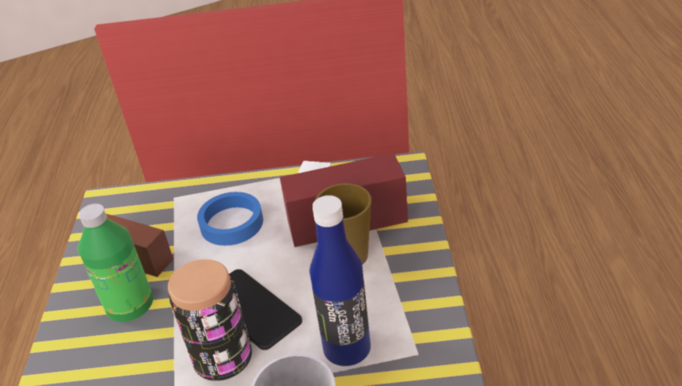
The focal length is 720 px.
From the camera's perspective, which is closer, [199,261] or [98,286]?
[199,261]

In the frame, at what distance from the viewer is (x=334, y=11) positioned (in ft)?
4.483

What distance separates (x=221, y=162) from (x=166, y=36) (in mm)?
311

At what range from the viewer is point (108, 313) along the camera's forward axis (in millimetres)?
955

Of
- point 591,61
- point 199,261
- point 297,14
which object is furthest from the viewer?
point 591,61

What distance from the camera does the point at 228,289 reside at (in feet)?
2.631

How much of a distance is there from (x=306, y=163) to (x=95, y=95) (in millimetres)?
1850

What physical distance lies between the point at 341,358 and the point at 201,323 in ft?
0.576

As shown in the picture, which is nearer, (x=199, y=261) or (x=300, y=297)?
(x=199, y=261)

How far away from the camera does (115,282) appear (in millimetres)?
913

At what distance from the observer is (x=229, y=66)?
1.426 meters

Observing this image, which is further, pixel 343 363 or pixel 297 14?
pixel 297 14

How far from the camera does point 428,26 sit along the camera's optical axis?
2.895m

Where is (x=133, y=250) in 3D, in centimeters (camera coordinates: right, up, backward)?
(-26.6, -7.4, -92.3)

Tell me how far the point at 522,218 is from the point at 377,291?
3.626 feet

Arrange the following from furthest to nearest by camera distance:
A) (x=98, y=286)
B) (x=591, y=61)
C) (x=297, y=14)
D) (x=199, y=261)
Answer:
(x=591, y=61), (x=297, y=14), (x=98, y=286), (x=199, y=261)

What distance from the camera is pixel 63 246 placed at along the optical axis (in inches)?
80.94

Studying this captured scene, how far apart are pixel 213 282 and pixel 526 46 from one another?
2.172 meters

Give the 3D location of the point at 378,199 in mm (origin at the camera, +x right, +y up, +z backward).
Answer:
(53, -9, -1016)

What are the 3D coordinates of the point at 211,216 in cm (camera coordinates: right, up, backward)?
(-20.0, -3.7, -110.5)

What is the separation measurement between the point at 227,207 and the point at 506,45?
6.159 ft

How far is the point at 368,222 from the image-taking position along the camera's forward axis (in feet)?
3.140

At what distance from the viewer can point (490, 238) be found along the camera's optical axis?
191.6cm
